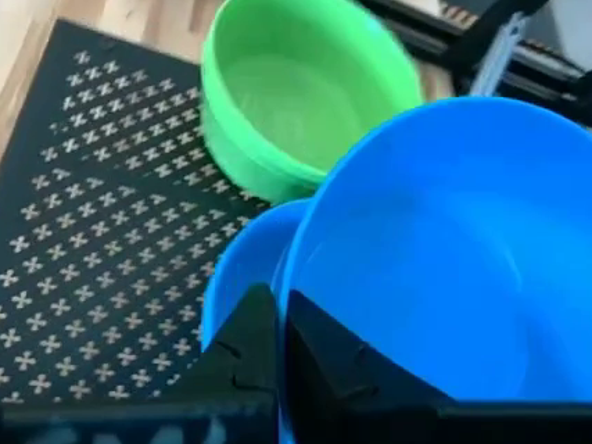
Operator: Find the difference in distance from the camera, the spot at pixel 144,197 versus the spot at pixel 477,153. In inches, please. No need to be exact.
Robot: 3 in
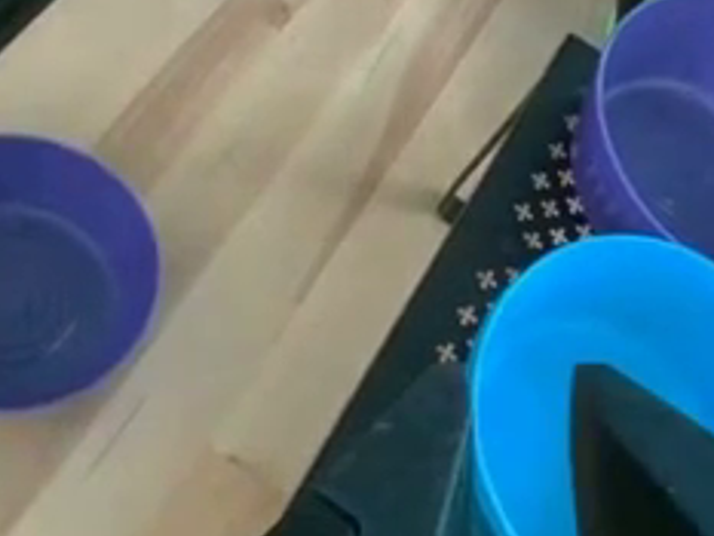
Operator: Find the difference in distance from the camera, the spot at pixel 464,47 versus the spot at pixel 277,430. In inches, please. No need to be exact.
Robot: 4 in
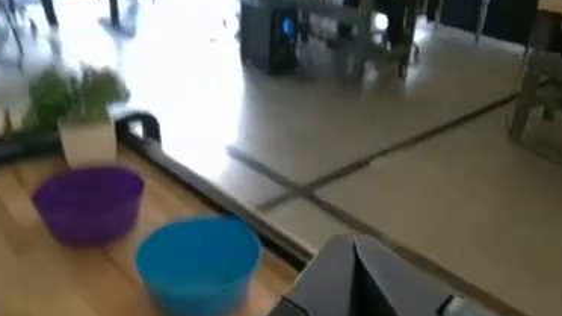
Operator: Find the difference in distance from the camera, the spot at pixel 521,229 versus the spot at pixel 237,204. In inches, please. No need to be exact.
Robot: 60 in
